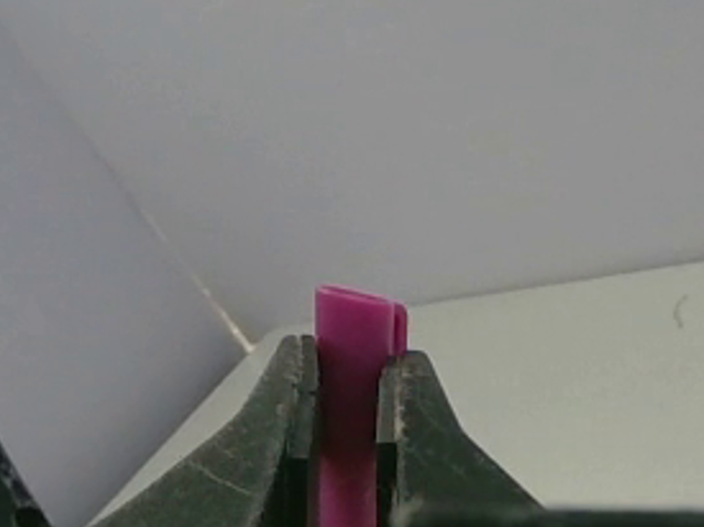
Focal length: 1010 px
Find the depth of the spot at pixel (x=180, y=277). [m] 1.033 m
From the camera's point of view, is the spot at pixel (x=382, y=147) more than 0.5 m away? yes
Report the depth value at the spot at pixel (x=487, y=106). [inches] 27.4 in
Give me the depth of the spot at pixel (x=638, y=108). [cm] 63.2 cm
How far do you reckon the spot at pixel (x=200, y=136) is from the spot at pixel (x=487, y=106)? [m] 0.295 m
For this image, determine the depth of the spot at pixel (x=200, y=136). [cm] 88.6 cm
